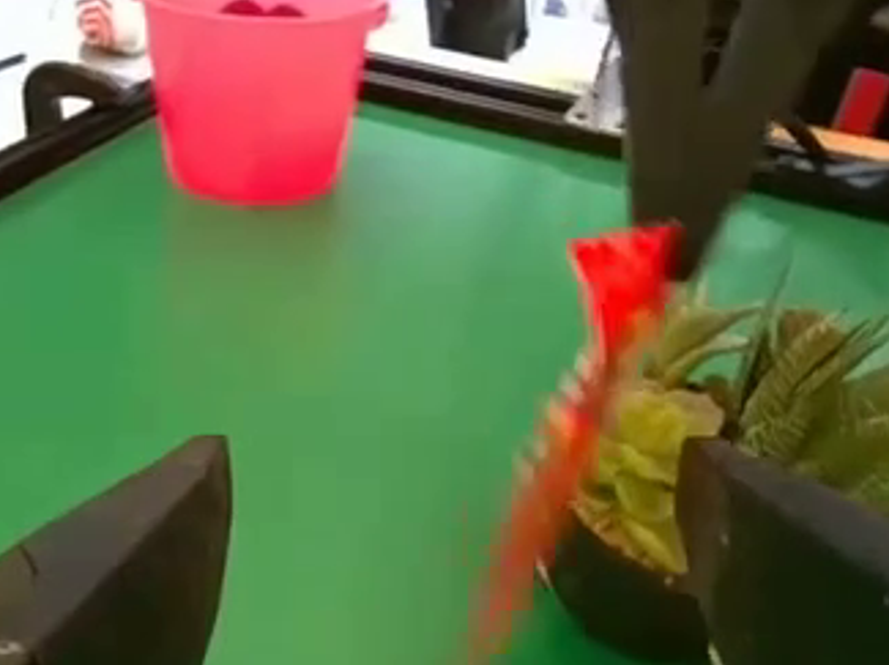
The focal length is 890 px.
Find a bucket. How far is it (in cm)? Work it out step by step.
Position in the image: (255, 69)
Opposite edges: (154, 80), (359, 80)
Size in pixels = 359 - 154 = 205 px
Physical size ~ 11.9 cm
Depth = focal length * physical size / size in pixels = 890 * 11.9 / 205 = 51.7 cm
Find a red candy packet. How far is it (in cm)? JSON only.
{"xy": [625, 258], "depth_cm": 12.7}
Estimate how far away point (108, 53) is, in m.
3.204
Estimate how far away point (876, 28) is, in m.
0.848
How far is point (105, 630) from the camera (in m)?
0.072
